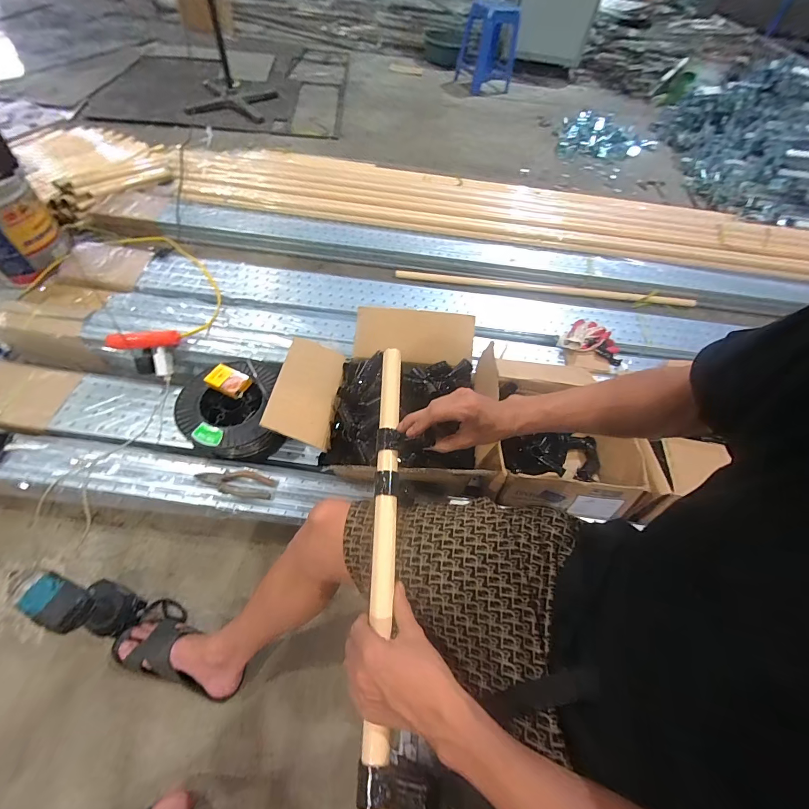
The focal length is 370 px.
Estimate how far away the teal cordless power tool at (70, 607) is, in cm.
68.8
